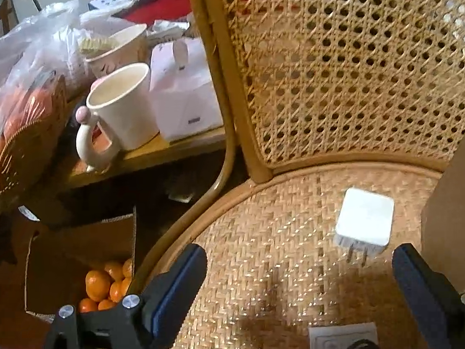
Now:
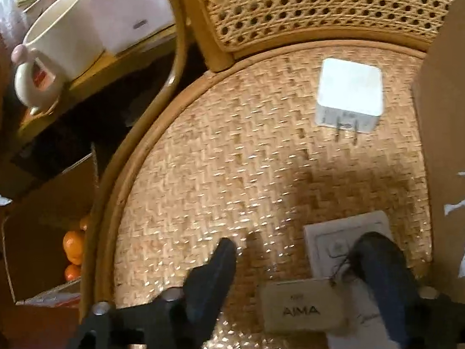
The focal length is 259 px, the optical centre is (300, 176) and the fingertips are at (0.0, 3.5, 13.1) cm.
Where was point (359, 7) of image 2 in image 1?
[385, 135]
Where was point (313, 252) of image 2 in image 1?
[312, 348]
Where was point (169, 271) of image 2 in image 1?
[195, 340]
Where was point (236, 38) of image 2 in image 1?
[276, 158]
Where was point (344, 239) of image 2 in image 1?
[339, 341]
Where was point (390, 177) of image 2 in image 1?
[388, 294]
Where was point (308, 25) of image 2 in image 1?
[339, 150]
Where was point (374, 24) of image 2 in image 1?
[398, 149]
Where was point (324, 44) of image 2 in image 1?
[353, 166]
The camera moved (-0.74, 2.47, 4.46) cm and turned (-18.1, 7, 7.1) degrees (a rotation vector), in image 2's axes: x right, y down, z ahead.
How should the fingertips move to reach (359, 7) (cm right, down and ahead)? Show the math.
In image 1: (385, 135)
Lens distortion: too large to triangulate
Depth by eye: about 20.3 cm
Right of the camera: about 5.6 cm
Down from the camera: about -16.0 cm
Offset = (right, down, depth) - fingertips = (5.6, -16.0, 20.3) - (0.0, 3.5, 13.1) = (5.6, -19.5, 7.2) cm
Between the fingers? no
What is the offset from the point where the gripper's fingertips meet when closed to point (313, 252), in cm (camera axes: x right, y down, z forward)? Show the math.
In image 1: (312, 348)
Lens distortion: too large to triangulate
Depth by eye: about 14.0 cm
Right of the camera = (x - centre x) * depth / focal length = (313 - 300) * 14.0 / 259 = 0.7 cm
Down from the camera = (y - centre y) * depth / focal length = (252 - 176) * 14.0 / 259 = 4.1 cm
Offset = (right, down, depth) - fingertips = (0.7, 4.1, 14.0) - (0.0, 3.5, 13.1) = (0.7, 0.6, 0.9) cm
Between the fingers? maybe
